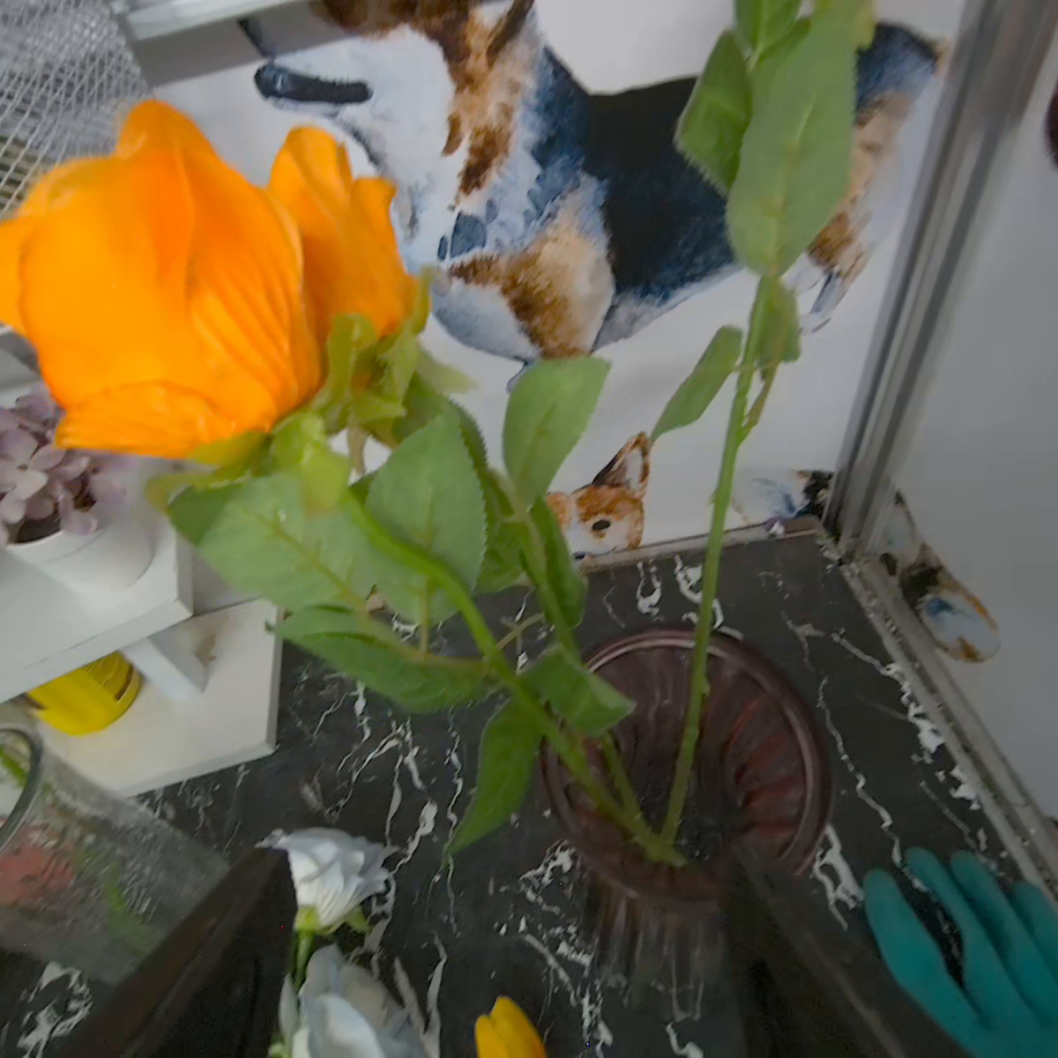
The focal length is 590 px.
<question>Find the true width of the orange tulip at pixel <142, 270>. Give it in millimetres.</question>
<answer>The width across the orange tulip at pixel <142, 270> works out to 60 mm.</answer>
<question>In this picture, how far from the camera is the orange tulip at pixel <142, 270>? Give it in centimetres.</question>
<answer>The orange tulip at pixel <142, 270> has a depth from the camera of 11.2 cm.</answer>
